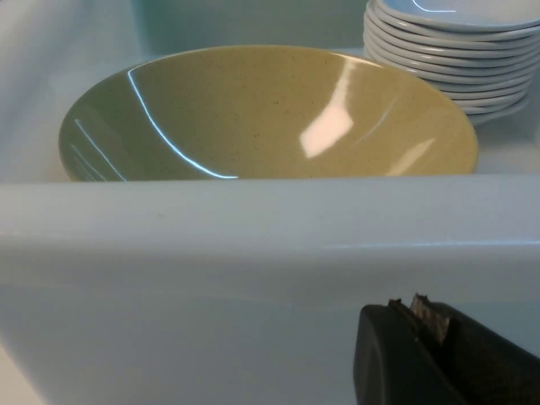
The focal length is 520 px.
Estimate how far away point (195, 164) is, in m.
0.360
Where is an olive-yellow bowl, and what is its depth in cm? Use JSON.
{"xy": [268, 115], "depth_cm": 37.6}
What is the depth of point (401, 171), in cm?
30.0
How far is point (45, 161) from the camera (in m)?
0.264
